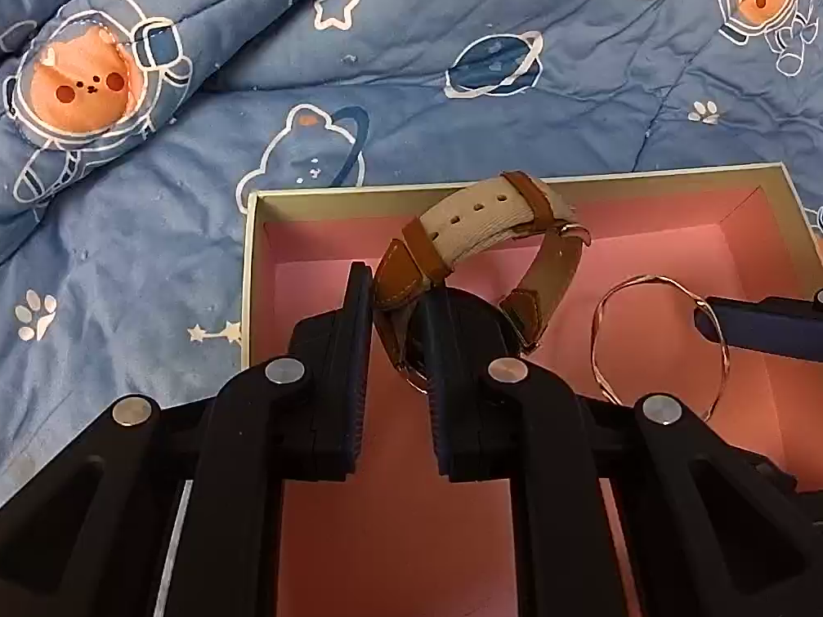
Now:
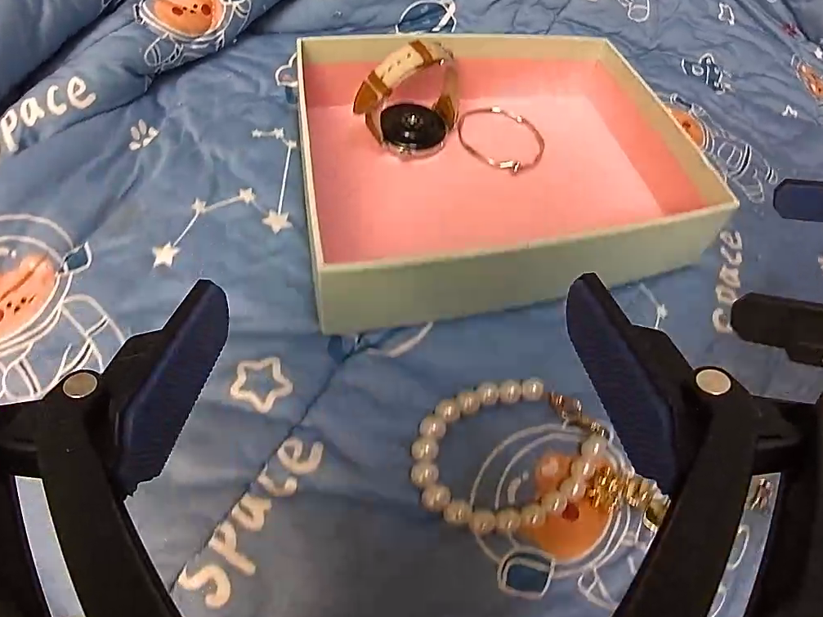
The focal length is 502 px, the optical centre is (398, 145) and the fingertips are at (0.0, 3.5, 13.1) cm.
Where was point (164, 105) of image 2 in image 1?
[68, 245]
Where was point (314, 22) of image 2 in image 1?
[311, 69]
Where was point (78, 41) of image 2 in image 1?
out of view
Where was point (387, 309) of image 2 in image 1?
out of view
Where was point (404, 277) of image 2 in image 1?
out of view
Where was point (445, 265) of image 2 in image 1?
out of view
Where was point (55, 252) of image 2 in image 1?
out of view
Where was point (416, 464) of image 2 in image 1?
out of view
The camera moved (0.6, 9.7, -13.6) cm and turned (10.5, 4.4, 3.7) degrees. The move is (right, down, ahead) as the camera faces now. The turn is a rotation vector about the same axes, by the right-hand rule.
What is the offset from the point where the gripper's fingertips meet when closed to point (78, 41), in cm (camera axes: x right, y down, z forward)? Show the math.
Same point in image 1: out of view, so can't triangulate
Estimated depth: about 24.8 cm
Right of the camera: about -18.9 cm
Down from the camera: about -6.2 cm
From the fingertips = (right, down, depth) - fingertips = (-18.9, -6.2, 24.8) - (0.0, 3.5, 13.1) = (-18.9, -9.7, 11.7) cm
Is that point where the fingertips would close? no
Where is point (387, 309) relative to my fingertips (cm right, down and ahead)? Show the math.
Same point in image 1: out of view, so can't triangulate
Estimated depth: about 18.3 cm
Right of the camera: about -0.4 cm
Down from the camera: about 6.2 cm
From the fingertips = (right, down, depth) - fingertips = (-0.4, 6.2, 18.3) - (0.0, 3.5, 13.1) = (-0.4, 2.7, 5.2) cm
Is that point where the fingertips would close? no
